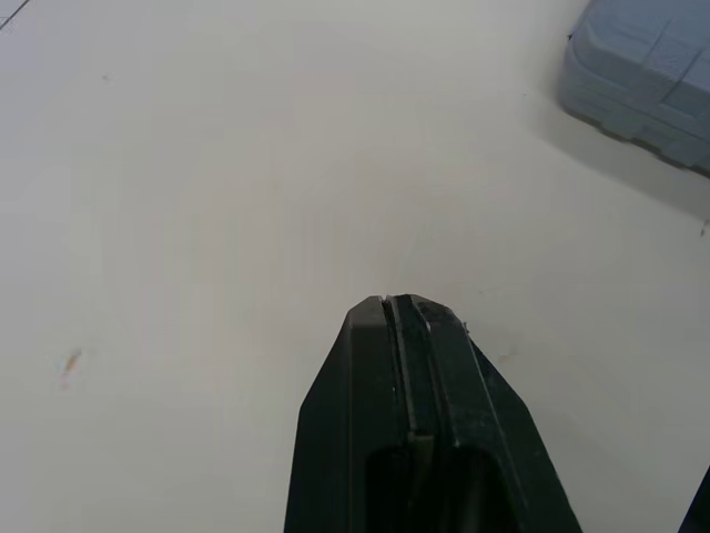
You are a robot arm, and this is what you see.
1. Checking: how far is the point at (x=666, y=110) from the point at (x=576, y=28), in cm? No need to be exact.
Approximately 5 centimeters
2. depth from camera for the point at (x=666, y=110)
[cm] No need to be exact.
Approximately 17 centimeters
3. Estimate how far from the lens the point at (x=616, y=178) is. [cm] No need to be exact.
Approximately 18 centimeters
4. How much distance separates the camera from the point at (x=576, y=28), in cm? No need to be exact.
Approximately 18 centimeters
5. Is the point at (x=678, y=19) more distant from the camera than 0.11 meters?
Yes
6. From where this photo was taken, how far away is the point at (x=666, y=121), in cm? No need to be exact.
Approximately 17 centimeters
